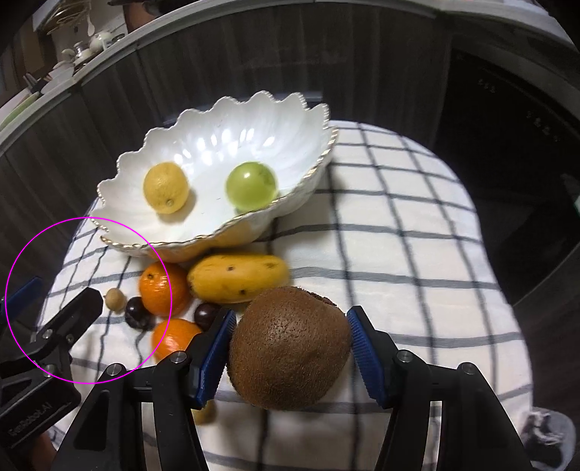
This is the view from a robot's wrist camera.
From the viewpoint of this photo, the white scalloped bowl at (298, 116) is 274 millimetres away.
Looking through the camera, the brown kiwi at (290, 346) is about 81 millimetres away.
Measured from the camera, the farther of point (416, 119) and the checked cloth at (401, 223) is point (416, 119).
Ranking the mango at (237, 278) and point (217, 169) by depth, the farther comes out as point (217, 169).
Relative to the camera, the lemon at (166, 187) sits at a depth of 215 millimetres.
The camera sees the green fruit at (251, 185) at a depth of 200 millimetres.
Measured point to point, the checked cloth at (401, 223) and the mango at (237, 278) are 162 millimetres apart.
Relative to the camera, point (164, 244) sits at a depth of 140 millimetres.
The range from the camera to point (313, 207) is 239 millimetres.
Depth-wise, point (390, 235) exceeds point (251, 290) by 54 millimetres.
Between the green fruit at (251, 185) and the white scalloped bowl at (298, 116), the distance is 138 millimetres.
